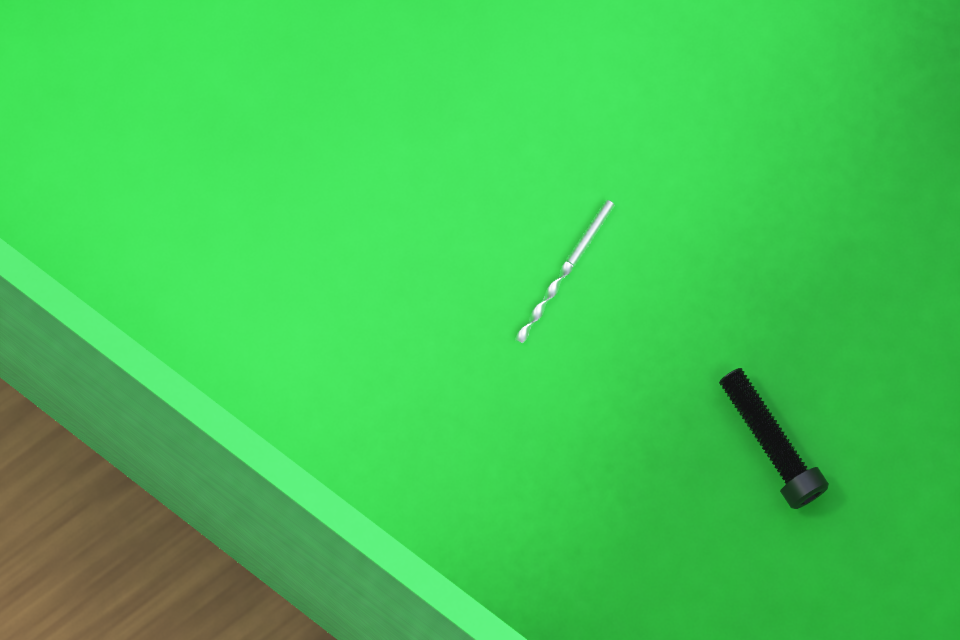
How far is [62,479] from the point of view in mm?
764

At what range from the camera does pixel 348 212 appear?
77.9cm

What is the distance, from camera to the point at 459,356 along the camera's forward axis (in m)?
0.765

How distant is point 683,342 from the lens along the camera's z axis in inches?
30.04

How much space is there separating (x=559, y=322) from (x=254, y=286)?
8.8 centimetres

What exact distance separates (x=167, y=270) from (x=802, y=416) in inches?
7.35

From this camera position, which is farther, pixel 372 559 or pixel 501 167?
pixel 501 167

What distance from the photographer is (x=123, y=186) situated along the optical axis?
2.576ft

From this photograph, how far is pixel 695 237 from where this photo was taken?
30.39 inches

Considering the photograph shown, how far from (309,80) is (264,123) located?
0.73 inches

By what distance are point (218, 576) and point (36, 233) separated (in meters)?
0.115

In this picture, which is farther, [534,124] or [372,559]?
[534,124]

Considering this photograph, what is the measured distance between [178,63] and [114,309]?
0.077m

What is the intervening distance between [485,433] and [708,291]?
76mm

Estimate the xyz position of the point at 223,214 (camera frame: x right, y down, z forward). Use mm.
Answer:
(-74, -31, 781)

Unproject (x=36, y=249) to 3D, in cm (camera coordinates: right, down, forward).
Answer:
(-12.9, -2.0, 78.1)

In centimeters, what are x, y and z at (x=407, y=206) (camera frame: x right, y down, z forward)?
(-2.1, -3.3, 77.9)

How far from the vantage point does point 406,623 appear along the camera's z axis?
585 millimetres

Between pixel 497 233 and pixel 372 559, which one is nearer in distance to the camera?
pixel 372 559

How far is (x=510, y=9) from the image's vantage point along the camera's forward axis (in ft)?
2.608

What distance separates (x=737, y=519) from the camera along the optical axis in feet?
2.453
